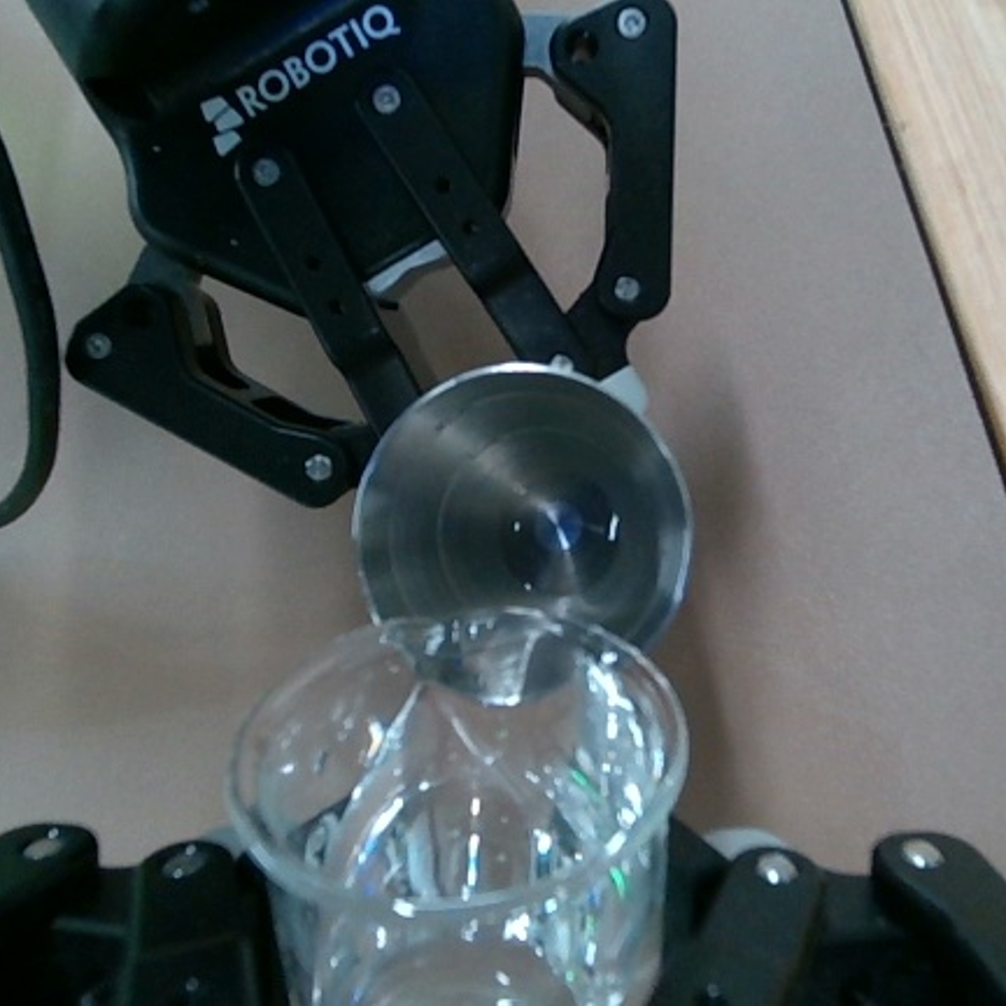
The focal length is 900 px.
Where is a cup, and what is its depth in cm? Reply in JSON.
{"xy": [455, 790], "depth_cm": 13.5}
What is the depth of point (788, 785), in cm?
23.5
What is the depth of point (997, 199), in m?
0.24
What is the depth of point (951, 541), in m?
0.24
